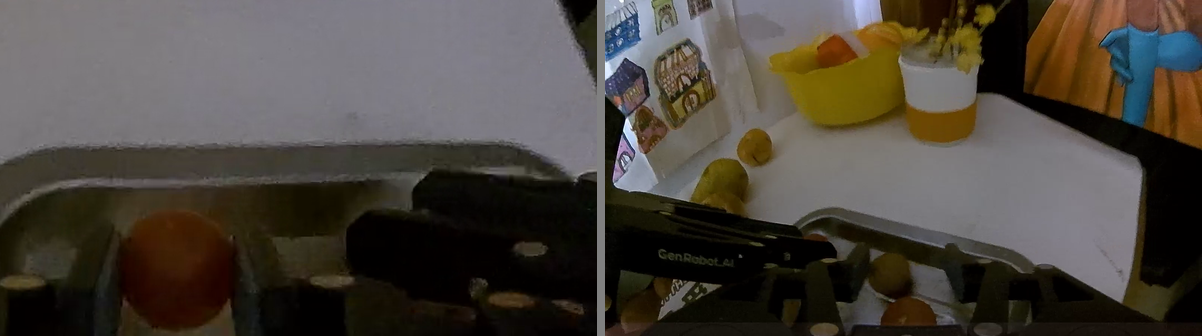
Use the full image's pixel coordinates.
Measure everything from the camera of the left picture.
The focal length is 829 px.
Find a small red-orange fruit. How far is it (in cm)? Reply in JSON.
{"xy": [177, 269], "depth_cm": 12.6}
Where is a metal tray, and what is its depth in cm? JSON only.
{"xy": [58, 184], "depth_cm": 19.2}
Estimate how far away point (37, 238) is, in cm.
18.8
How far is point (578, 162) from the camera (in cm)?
30.1
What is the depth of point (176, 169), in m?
0.205
